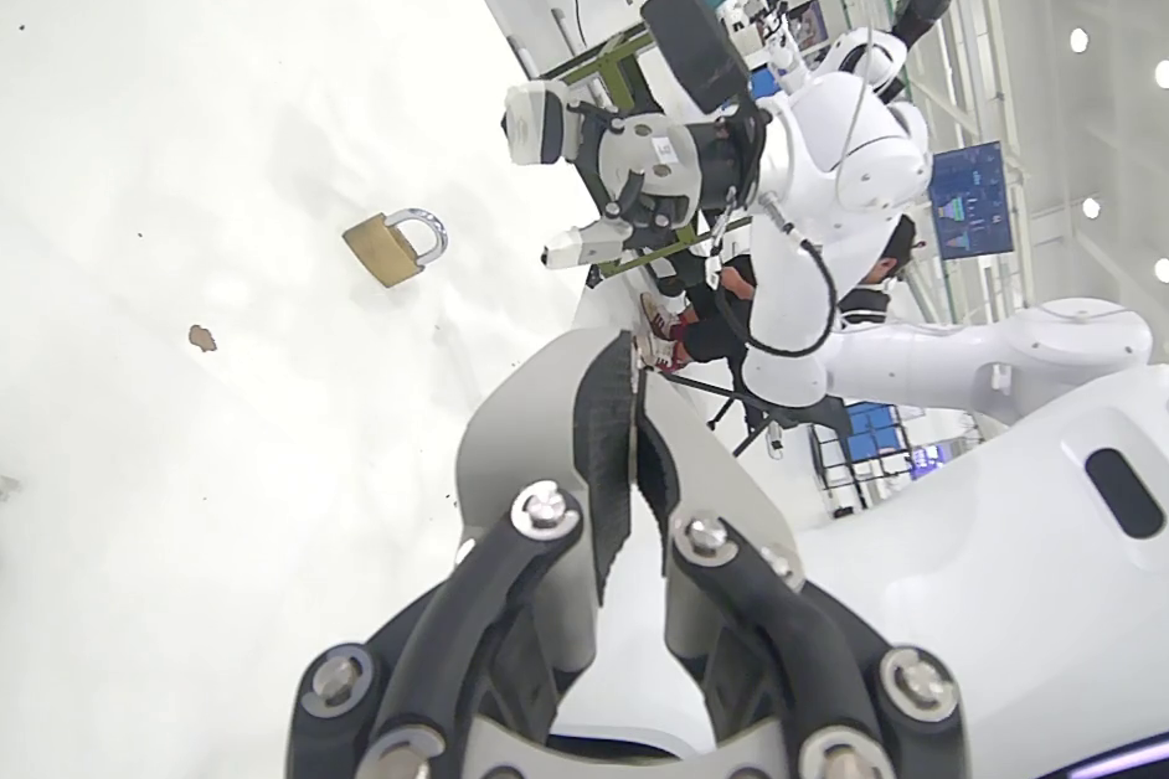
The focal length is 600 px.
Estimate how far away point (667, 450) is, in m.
0.108
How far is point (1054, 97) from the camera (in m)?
4.771
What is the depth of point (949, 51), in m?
5.005
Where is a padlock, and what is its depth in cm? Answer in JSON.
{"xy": [372, 240], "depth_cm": 37.5}
